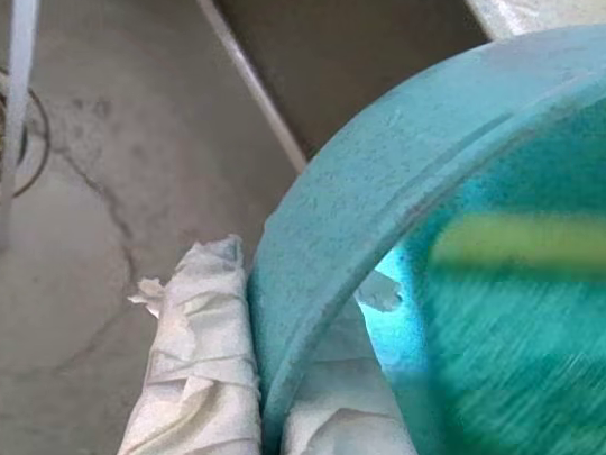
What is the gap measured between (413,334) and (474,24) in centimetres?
34.2

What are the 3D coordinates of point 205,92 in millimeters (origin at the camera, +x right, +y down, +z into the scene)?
(-83, -111, 614)

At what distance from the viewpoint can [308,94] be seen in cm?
60.4

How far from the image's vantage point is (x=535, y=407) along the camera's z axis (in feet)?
0.62

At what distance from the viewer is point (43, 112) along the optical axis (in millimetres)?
541

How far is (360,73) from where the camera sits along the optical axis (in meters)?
0.56

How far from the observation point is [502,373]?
0.19m

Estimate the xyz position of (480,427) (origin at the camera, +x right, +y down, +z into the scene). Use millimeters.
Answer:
(45, 51, 192)

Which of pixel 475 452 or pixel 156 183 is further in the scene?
pixel 156 183

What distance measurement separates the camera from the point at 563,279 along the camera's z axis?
0.18 meters

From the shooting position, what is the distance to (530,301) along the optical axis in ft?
0.60

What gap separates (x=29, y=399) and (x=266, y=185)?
258 mm

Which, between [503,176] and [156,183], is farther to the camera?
[156,183]

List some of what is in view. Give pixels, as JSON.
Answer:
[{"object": "bowl", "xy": [345, 191]}]

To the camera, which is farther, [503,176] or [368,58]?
[368,58]

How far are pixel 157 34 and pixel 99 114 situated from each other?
0.307 ft

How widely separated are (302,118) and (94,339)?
0.821ft

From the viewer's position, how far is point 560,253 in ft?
0.58
